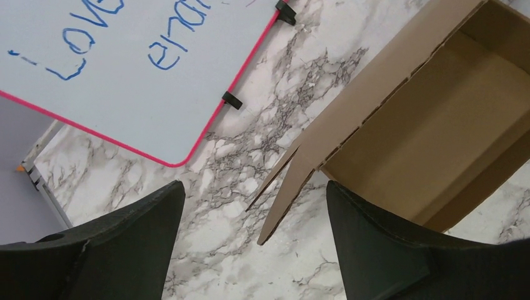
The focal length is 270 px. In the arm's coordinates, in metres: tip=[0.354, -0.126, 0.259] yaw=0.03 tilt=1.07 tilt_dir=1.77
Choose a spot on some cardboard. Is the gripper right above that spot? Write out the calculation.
Cardboard: pixel (418, 137)
Where the gripper would land: (309, 196)
Offset right in the image ≈ 0.142 m
Offset up in the image ≈ 0.073 m
Image right, in the arm's axes = (cos(yaw), sin(yaw)) = (cos(0.03), sin(0.03)) = (1.000, 0.030)
Image up, in the arm's axes = (-sin(yaw), cos(yaw)) = (-0.030, 1.000)
Move = offset right × image right + offset up × image up = 0.142 × (1.000, 0.030) + 0.073 × (-0.030, 1.000) = (0.140, 0.077) m
Target = tip + move = (0.354, -0.126) + (0.140, 0.077) = (0.494, -0.049) m
Distance to move = √(0.140² + 0.077²) = 0.160 m
Lined up (within 0.02 m)? 0.160 ≥ 0.02, so no
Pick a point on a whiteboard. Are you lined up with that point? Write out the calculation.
Whiteboard: pixel (124, 65)
Where the gripper would land: (309, 196)
Offset right in the image ≈ -0.207 m
Offset up in the image ≈ 0.157 m
Image right, in the arm's axes = (cos(yaw), sin(yaw)) = (cos(0.03), sin(0.03)) = (1.000, 0.030)
Image up, in the arm's axes = (-sin(yaw), cos(yaw)) = (-0.030, 1.000)
Move = offset right × image right + offset up × image up = -0.207 × (1.000, 0.030) + 0.157 × (-0.030, 1.000) = (-0.212, 0.151) m
Target = tip + move = (0.354, -0.126) + (-0.212, 0.151) = (0.142, 0.025) m
Distance to move = √((-0.212)² + 0.151²) = 0.260 m
Lined up (within 0.02 m)? 0.260 ≥ 0.02, so no
